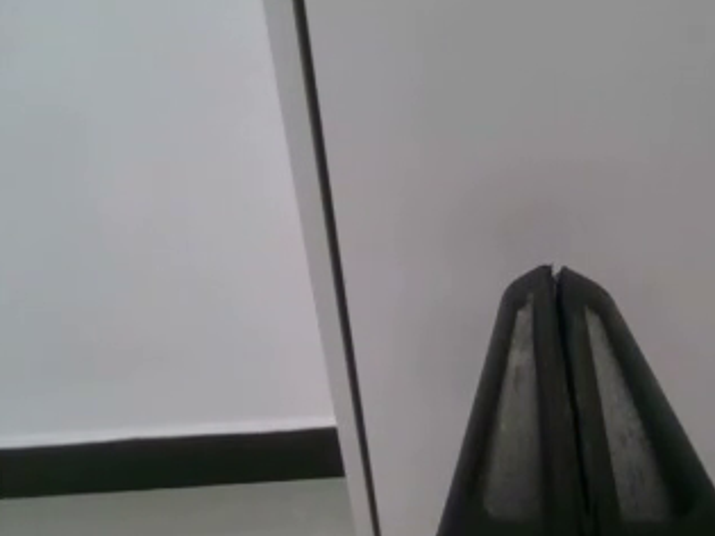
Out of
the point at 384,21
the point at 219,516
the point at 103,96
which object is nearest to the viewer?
the point at 384,21

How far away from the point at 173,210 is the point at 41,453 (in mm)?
329

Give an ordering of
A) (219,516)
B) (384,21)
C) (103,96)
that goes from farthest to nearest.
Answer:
(219,516), (103,96), (384,21)

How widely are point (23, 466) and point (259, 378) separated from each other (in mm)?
268

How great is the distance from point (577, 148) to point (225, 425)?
594 millimetres

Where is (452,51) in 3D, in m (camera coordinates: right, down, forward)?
(0.032, -0.071, 0.251)

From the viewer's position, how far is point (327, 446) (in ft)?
2.598

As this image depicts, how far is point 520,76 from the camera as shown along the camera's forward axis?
0.255 metres

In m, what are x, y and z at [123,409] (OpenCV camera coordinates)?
(-0.225, 0.142, 0.781)

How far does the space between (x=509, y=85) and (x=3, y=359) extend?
2.095ft

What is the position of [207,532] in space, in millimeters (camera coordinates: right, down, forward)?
(-151, 273, 789)

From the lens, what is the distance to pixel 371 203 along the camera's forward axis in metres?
0.282

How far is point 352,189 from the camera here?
279mm

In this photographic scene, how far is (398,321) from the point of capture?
314mm

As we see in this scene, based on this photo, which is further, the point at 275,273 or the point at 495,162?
the point at 275,273

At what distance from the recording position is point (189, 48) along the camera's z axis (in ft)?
1.883

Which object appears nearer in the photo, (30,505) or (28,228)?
(28,228)

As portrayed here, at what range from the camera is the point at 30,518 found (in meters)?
0.834

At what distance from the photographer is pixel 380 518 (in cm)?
38.8

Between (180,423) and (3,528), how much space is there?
0.730 ft

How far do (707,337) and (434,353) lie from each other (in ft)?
0.423

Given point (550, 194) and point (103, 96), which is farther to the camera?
point (103, 96)

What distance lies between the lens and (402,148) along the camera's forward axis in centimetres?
27.0
